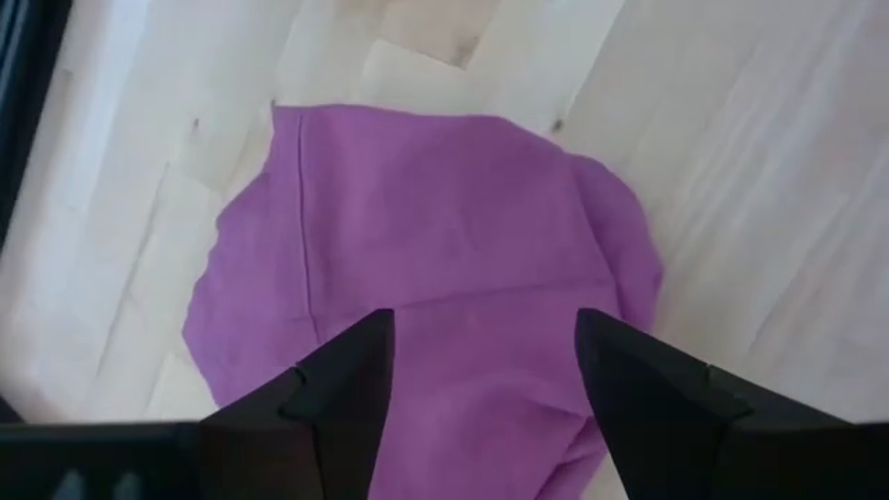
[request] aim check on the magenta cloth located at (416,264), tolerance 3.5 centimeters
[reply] yes
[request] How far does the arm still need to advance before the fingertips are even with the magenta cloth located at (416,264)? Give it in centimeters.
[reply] 5.5
